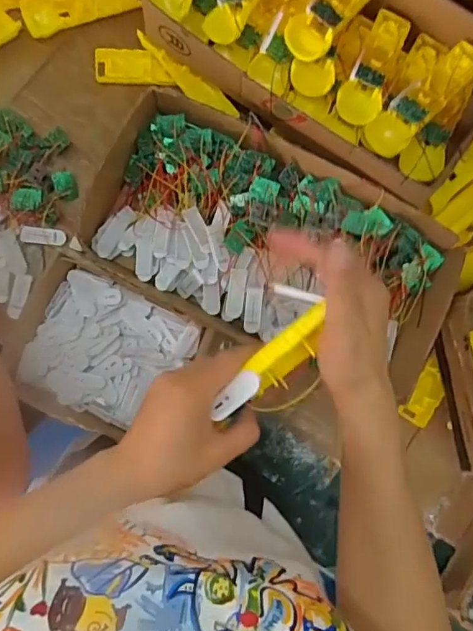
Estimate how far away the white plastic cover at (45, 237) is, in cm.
64.4
